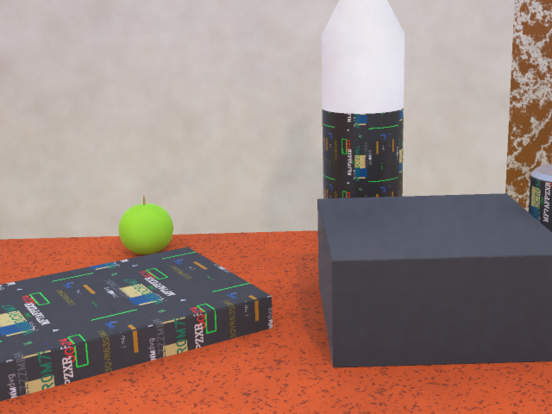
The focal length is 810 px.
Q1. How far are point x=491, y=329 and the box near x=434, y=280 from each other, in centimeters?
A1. 6.0

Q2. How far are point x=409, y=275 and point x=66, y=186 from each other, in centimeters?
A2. 85.4

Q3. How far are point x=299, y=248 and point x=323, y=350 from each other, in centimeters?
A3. 26.6

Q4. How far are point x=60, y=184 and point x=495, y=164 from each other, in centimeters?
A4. 71.0

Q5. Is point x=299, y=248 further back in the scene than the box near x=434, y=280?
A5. Yes.

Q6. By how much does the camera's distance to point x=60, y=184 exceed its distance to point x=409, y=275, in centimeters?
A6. 72.5

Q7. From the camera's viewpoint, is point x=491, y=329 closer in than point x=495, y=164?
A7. Yes.

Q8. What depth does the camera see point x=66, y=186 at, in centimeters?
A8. 133.2

